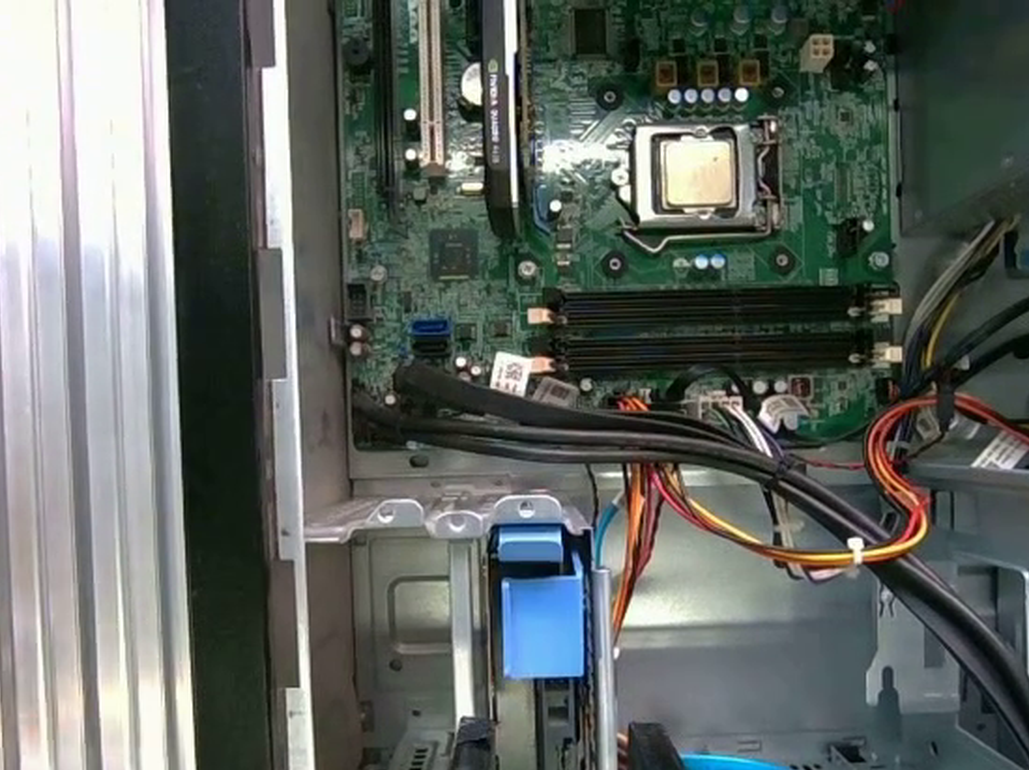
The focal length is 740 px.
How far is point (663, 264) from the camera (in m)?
0.328
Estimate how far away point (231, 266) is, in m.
0.174
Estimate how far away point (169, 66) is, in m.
0.171
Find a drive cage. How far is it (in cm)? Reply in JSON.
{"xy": [414, 520], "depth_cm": 18.9}
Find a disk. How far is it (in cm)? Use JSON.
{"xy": [541, 634], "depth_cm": 19.1}
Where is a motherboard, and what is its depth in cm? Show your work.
Pixel: (670, 225)
Opposite edges: (345, 219), (889, 219)
Apparent size = 889 − 345 = 544 px
Real size ≈ 24.3 cm
Depth = focal length × real size ÷ apparent size = 740 × 24.3 ÷ 544 = 33.1 cm
